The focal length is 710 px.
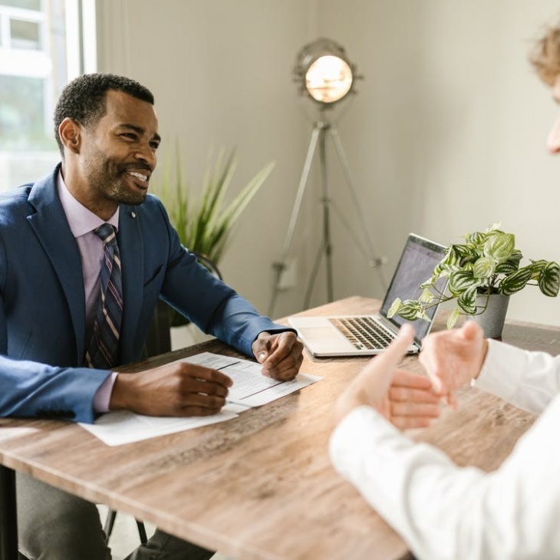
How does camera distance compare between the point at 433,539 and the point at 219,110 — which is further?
the point at 219,110

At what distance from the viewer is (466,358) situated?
3.90 ft

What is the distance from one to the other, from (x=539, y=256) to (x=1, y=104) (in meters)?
2.40

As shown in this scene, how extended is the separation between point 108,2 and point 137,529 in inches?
76.9

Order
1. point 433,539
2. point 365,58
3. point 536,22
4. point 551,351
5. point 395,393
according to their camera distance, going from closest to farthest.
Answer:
point 433,539 < point 395,393 < point 551,351 < point 536,22 < point 365,58

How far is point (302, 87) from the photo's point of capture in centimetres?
337

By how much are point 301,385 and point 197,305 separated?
0.54 m

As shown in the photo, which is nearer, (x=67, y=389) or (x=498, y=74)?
(x=67, y=389)

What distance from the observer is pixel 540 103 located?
318 centimetres

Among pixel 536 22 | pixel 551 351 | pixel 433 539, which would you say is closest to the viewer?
pixel 433 539

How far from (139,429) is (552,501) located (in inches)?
26.9

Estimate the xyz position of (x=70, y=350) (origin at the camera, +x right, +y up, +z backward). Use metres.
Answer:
(-0.47, -0.16, -1.60)

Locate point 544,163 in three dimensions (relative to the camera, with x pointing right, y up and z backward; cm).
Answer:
(120, 53, -321)

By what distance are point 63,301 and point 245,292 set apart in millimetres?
2150

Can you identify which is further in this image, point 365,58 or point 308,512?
point 365,58

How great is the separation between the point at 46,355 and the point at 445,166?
2499mm

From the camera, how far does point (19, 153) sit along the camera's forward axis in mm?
2688

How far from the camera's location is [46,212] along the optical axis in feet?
5.24

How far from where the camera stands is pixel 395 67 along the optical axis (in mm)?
3646

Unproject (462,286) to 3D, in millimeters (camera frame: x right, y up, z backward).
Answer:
(432, -15, -1674)

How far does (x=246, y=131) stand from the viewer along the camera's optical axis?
3576 millimetres

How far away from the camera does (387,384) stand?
0.99 meters

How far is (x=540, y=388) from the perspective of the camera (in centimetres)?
122
